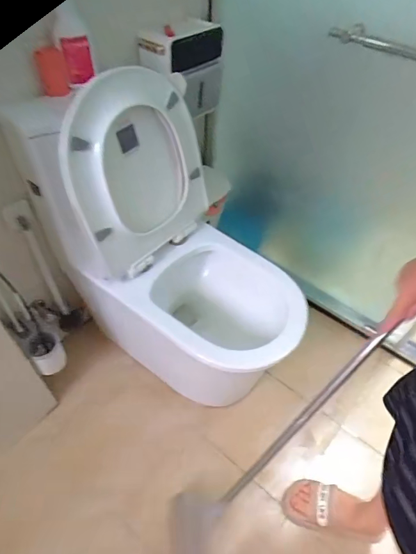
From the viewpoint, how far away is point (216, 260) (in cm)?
112.0

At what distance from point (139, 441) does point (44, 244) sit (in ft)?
2.06

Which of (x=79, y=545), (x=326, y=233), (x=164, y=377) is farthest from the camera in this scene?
(x=326, y=233)

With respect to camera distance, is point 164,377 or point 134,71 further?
point 164,377

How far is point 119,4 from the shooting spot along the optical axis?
0.74m

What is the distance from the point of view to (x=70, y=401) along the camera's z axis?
1120mm

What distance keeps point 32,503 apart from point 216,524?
0.47 meters

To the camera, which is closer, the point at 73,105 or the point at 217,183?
the point at 73,105

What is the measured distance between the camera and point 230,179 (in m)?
1.30

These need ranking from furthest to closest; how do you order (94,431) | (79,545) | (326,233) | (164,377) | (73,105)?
1. (326,233)
2. (164,377)
3. (94,431)
4. (79,545)
5. (73,105)

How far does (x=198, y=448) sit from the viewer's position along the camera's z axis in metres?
1.08

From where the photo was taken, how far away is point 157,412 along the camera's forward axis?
113.4 cm

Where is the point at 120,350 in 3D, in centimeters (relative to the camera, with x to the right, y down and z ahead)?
(-30.3, 25.4, 126.3)

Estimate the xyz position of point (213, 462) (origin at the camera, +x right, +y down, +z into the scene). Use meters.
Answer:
(0.016, 0.540, 1.058)

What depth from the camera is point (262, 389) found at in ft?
3.91

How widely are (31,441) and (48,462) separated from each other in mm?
78

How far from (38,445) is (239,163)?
1065mm

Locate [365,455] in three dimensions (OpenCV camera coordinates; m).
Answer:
(0.485, 0.550, 1.120)

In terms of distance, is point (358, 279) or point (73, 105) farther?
point (358, 279)

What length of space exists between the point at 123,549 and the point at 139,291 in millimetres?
650

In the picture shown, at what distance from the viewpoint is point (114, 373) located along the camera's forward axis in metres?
1.21

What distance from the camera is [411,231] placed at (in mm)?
1215

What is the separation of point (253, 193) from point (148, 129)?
26.42 inches
